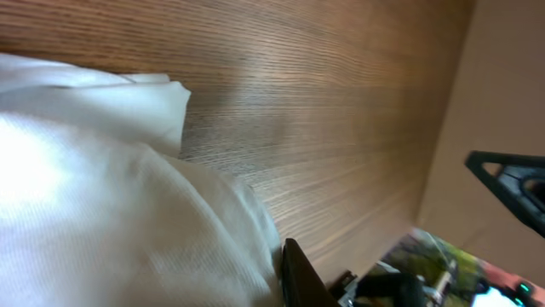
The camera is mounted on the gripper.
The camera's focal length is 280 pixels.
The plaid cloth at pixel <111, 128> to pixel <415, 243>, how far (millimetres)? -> plaid cloth not found
